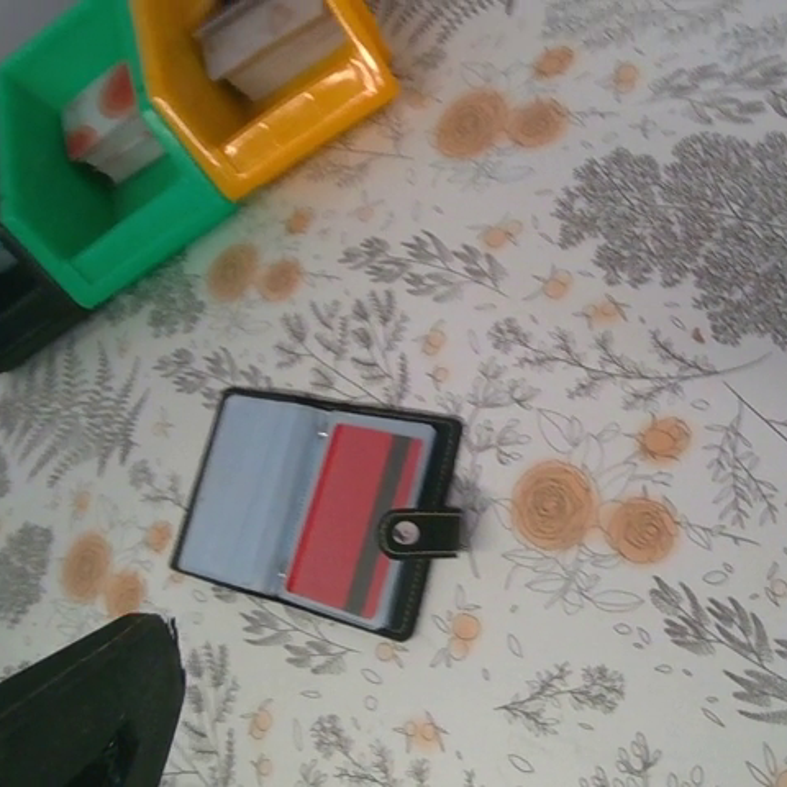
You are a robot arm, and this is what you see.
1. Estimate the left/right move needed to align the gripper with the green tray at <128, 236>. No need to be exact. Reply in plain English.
232 mm to the left, more or less.
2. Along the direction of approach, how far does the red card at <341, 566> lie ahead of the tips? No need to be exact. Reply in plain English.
Approx. 192 mm.
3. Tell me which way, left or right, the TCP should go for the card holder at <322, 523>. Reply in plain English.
Left!
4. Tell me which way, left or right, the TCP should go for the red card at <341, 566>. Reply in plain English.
I'm going with left.
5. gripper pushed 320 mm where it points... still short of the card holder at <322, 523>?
no
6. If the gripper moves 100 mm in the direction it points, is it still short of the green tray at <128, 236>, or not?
yes
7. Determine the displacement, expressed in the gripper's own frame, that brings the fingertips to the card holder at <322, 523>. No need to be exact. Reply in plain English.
The gripper should go 93 mm to the left, 130 mm down and 210 mm forward.
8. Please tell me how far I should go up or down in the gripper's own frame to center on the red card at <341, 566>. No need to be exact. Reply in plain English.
The gripper's vertical error to the red card at <341, 566>, expressed in its own frame, is 141 mm down.
